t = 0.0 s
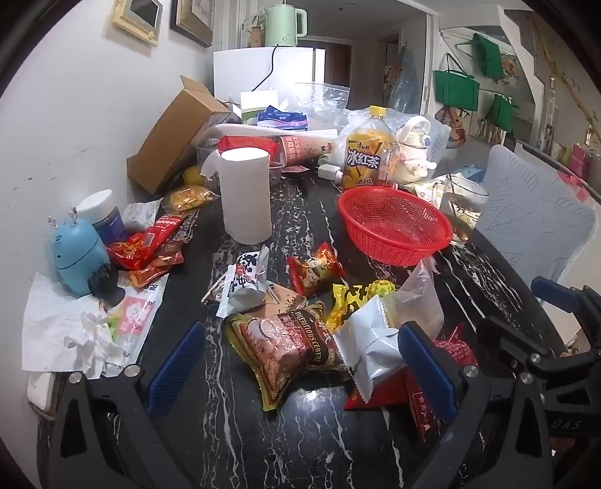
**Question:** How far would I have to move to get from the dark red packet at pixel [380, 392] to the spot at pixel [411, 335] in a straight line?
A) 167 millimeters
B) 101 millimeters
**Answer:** B)

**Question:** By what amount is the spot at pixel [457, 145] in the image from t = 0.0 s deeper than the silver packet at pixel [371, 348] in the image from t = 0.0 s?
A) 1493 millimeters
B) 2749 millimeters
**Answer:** A)

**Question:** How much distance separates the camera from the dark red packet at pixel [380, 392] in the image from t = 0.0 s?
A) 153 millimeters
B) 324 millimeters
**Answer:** A)

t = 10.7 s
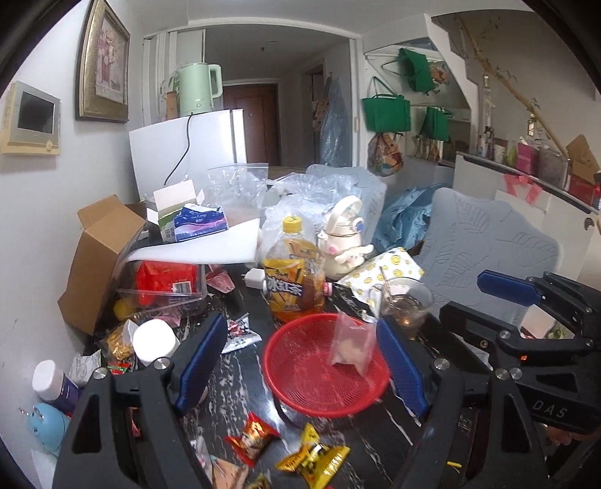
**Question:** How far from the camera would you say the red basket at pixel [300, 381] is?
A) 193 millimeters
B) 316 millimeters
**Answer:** B)

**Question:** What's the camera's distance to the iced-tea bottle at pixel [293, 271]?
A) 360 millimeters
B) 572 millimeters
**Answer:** A)

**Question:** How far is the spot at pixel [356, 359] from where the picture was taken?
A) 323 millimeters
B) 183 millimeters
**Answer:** A)

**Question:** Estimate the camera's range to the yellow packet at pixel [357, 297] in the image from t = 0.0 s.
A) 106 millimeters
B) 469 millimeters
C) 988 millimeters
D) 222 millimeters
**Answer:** D)

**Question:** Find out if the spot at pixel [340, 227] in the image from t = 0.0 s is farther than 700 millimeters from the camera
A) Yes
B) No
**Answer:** B)

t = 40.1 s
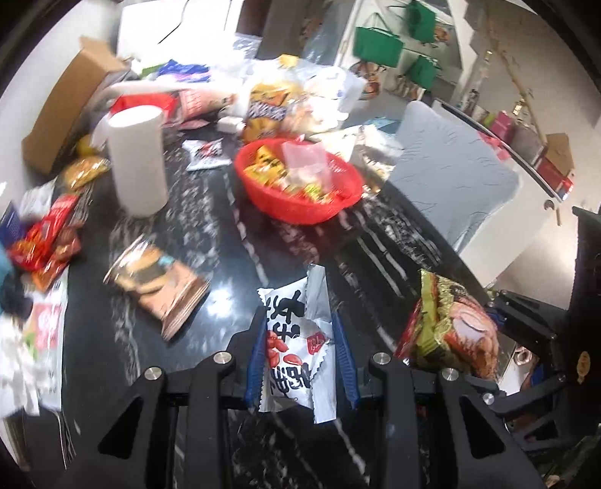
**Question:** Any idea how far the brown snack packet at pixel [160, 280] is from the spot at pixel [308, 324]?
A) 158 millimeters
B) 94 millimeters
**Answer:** A)

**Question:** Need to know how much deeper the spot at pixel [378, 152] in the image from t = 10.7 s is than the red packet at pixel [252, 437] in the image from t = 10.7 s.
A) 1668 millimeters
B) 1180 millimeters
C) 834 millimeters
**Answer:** A)

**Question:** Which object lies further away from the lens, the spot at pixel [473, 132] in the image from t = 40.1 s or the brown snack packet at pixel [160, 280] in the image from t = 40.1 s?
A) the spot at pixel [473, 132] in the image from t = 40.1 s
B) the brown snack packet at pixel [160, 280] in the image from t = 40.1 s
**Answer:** A)

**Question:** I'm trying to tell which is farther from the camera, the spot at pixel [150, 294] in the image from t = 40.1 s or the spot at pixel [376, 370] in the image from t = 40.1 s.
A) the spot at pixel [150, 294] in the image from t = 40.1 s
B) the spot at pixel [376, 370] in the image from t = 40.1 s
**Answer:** A)

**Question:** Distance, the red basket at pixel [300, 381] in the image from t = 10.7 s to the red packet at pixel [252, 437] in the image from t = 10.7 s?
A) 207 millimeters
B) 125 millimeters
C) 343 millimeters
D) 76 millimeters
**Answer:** B)

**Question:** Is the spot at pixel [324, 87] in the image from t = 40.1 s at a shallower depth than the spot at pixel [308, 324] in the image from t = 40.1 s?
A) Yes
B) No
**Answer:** B)

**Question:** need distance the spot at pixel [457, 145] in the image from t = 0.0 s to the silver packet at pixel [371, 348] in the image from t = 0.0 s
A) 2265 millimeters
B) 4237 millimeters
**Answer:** A)

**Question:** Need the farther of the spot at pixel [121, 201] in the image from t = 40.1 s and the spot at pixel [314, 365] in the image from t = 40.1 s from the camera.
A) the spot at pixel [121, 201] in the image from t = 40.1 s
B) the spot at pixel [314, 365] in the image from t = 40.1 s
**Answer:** A)

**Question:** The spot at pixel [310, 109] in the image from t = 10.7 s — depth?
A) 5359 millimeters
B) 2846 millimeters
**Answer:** B)

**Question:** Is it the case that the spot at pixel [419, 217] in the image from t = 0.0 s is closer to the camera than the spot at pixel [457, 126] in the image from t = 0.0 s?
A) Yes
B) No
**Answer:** A)

